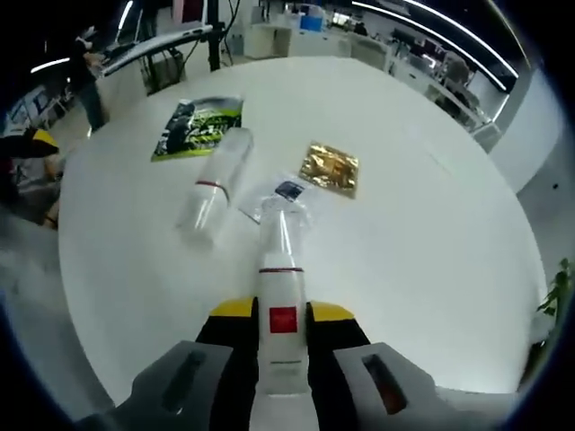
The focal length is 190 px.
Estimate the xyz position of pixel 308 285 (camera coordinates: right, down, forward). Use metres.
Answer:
(0.019, 0.054, 0.142)

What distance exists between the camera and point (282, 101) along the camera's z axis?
28.2 centimetres

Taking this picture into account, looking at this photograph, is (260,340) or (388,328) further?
(388,328)

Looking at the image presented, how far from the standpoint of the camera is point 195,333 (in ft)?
0.368

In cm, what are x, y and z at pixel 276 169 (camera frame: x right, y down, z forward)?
(-0.9, -5.0, 19.8)

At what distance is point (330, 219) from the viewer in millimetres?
174

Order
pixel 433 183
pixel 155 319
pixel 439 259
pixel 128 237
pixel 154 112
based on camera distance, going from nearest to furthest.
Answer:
pixel 155 319, pixel 128 237, pixel 439 259, pixel 433 183, pixel 154 112

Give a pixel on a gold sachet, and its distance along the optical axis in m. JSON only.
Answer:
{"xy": [329, 167], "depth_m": 0.207}

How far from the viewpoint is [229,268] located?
142mm

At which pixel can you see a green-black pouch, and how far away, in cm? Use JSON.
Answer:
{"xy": [199, 126], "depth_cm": 22.5}

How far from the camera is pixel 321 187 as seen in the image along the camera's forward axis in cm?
19.2

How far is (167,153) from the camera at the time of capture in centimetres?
19.8

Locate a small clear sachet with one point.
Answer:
(283, 193)

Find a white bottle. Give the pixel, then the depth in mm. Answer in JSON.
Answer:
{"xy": [281, 296], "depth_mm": 102}

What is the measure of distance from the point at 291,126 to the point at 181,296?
0.240m

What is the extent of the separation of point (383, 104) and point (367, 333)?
1.503ft

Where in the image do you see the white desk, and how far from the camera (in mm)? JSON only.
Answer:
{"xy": [431, 233], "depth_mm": 179}

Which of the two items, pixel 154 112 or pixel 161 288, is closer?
pixel 161 288

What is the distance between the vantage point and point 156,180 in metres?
0.177

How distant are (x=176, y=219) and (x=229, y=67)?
1.526 ft

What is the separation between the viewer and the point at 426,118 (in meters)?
0.377

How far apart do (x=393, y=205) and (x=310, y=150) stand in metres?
0.117
